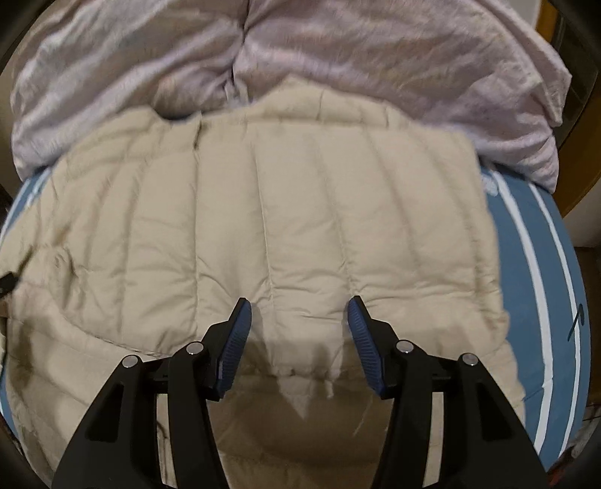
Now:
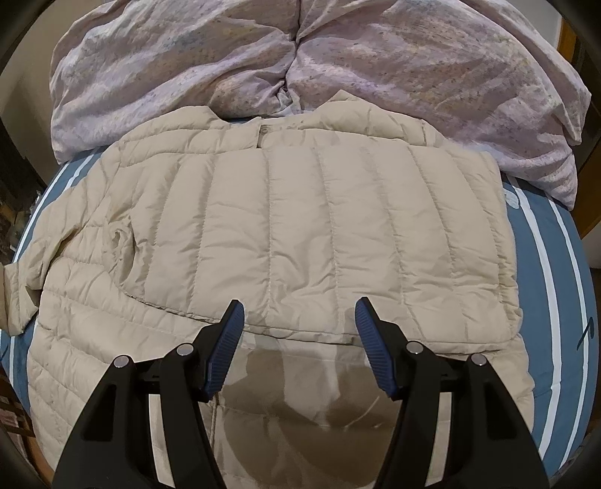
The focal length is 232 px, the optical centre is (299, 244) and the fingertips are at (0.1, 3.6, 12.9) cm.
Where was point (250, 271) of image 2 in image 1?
[175, 297]
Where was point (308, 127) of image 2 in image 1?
[252, 119]
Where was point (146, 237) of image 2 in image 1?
[80, 262]
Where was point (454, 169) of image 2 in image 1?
[421, 155]
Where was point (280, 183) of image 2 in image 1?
[209, 188]
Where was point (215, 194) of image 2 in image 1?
[140, 208]
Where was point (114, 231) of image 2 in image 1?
[54, 256]
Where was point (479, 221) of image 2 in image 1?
[451, 216]
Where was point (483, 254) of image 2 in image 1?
[457, 256]
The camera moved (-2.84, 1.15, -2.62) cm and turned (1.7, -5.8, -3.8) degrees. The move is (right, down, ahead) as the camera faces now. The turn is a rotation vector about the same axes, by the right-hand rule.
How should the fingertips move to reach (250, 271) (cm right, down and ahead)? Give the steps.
In image 1: (175, 297)
Lens distortion: too large to triangulate
Depth by eye ≈ 14.7 cm
Right of the camera = (x - centre x) × depth / focal length = (250 - 299) × 14.7 / 232 = -3.1 cm
Down from the camera = (y - centre y) × depth / focal length = (271 - 244) × 14.7 / 232 = 1.7 cm
Offset = (right, down, depth) - fingertips = (-3.1, 1.7, 14.7) - (0.1, 3.6, 12.9) = (-3.2, -1.9, 1.8) cm
Between the fingers? no
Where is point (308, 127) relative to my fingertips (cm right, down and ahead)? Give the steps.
In image 1: (252, 119)
Lens distortion: too large to triangulate
Depth by eye ≈ 23.0 cm
Right of the camera ≈ 1.0 cm
Down from the camera ≈ -12.8 cm
Offset = (right, down, depth) - fingertips = (1.0, -12.8, 23.0) - (0.1, 3.6, 12.9) = (0.9, -16.4, 10.1) cm
Between the fingers? no
